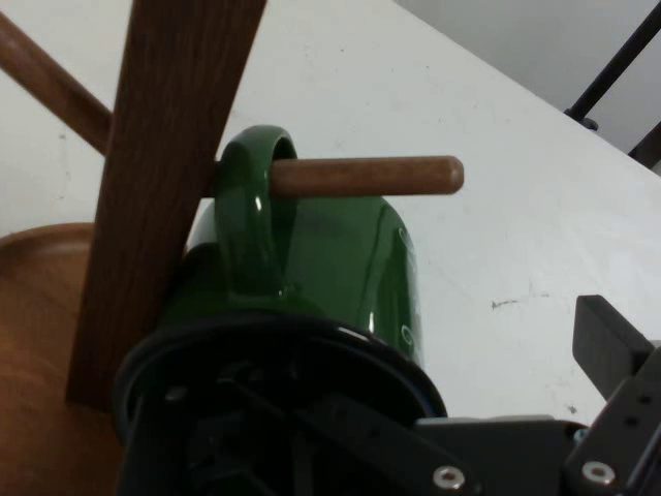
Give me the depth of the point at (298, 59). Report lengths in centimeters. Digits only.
45.6

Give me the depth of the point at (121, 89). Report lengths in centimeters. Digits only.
13.3

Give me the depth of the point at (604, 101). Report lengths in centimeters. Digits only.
105.6

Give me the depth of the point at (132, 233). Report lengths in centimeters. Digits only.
16.0

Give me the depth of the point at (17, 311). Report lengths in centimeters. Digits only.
24.2

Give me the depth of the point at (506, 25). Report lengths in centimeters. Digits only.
98.6

